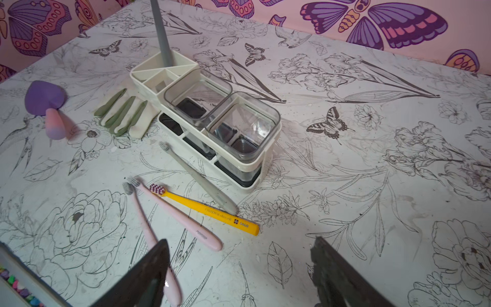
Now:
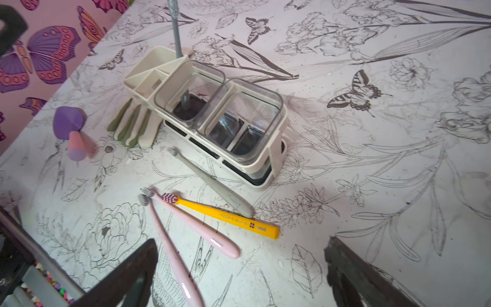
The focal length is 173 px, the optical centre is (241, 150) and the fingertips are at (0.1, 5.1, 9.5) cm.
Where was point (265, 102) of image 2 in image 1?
[264, 116]
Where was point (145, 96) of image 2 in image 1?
[153, 90]
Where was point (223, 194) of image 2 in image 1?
[211, 192]
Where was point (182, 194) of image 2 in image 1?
[169, 187]
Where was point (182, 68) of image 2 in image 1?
[192, 74]
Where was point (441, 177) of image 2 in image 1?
[383, 197]
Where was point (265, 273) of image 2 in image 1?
[243, 265]
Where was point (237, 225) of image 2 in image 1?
[222, 220]
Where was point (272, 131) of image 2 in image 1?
[269, 138]
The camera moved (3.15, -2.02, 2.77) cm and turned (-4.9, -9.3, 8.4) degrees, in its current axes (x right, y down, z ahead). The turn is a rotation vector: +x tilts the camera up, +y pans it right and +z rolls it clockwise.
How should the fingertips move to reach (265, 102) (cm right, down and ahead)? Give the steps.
Match in image 1: (264, 116)
Lens distortion: small
Without the rotation = (264, 116) rotated by (4.9, 9.3, -8.4) degrees = (288, 94)
Parallax in x = 288 - 265 = 23 px
Pixels from centre = 288 - 241 = 47 px
Depth = (focal length × move right - pixels from centre × move ahead) / parallax = (173 × 3.15 - 47 × 2.77) / 23 = (544.95 - 130.19) / 23 = 414.76 / 23 = 18.0 cm
Right of the camera ≈ 2.5 cm
Down from the camera ≈ -4.6 cm
From the fingertips = (right, down, depth) - fingertips = (2.5, -4.6, 18.0) - (0.1, 5.1, 9.5) = (2.4, -9.7, 8.5) cm
Between the fingers? no
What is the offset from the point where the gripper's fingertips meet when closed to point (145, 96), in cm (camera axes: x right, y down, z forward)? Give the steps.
Match in image 1: (153, 90)
Lens distortion: small
Without the rotation = (153, 90) rotated by (4.9, 9.3, -8.4) degrees = (176, 89)
Parallax in x = 176 - 145 = 31 px
Pixels from centre = 176 - 241 = -65 px
Depth = (focal length × move right - pixels from centre × move ahead) / parallax = (173 × 3.15 - (-65) × 2.77) / 31 = (544.95 - (-180.05)) / 31 = 725 / 31 = 23.4 cm
Right of the camera ≈ -13.0 cm
Down from the camera ≈ -6.9 cm
From the fingertips = (right, down, depth) - fingertips = (-13.0, -6.9, 23.4) - (0.1, 5.1, 9.5) = (-13.1, -12.0, 13.9) cm
Between the fingers? no
